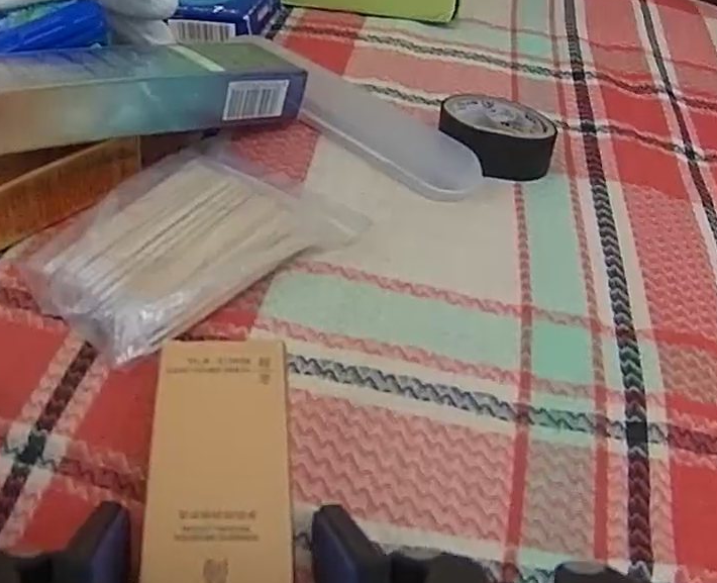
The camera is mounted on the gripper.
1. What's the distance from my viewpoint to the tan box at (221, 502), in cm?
The camera is 13.1 centimetres from the tan box at (221, 502).
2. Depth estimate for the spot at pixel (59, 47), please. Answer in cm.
That's 24.5 centimetres.
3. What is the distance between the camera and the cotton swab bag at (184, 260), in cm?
21.7 centimetres.
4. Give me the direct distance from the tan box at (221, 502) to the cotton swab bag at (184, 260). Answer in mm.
The distance is about 101 millimetres.
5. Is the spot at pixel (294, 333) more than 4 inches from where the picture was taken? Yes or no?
yes
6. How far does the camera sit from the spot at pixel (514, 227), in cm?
I'd estimate 26.2 centimetres.
